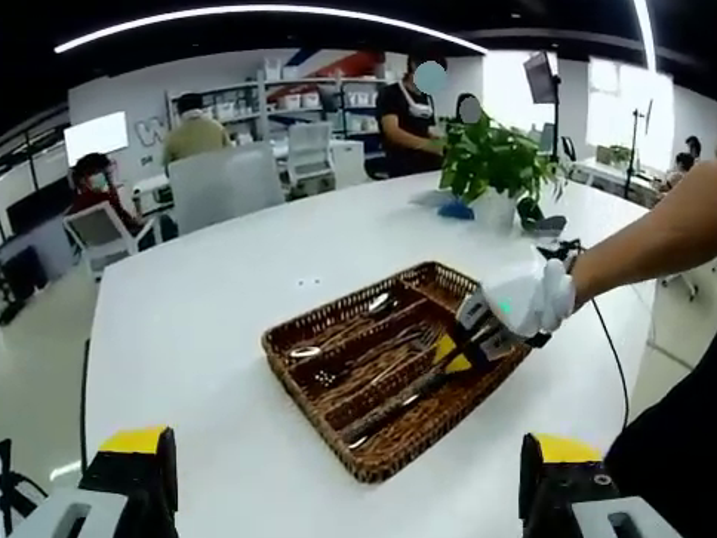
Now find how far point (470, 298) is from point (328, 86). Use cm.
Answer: 377.5 cm
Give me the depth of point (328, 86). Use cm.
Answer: 332.9 cm
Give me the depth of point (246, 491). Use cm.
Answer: 26.0 cm
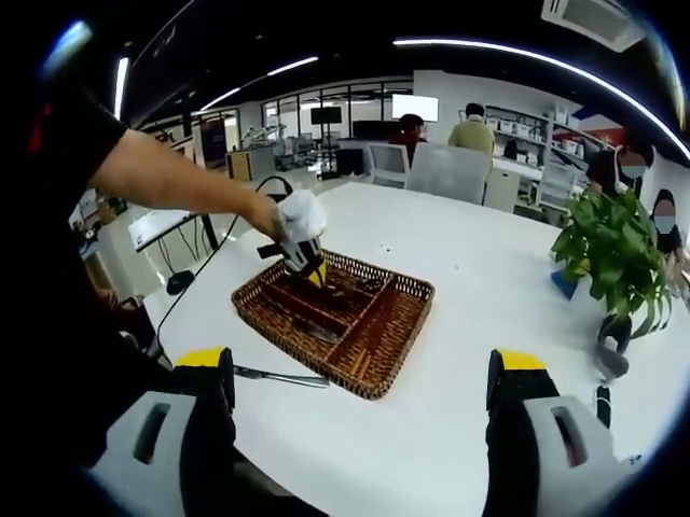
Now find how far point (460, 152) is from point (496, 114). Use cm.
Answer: 422.6 cm
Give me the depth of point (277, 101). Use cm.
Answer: 532.2 cm
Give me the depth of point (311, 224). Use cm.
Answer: 32.0 cm
